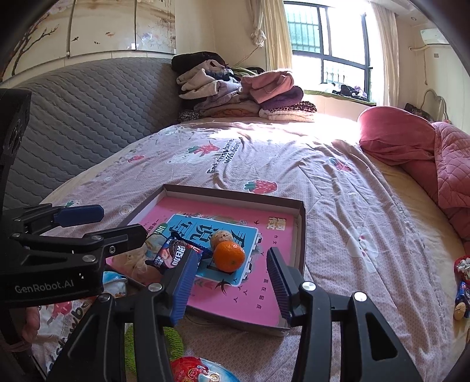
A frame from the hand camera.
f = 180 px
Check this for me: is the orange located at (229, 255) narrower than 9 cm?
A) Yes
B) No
A
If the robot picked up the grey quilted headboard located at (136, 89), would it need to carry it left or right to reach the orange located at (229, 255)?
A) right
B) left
A
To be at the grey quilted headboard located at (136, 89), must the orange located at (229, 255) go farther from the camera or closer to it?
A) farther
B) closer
A
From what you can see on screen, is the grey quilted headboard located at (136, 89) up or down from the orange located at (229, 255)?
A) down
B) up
B
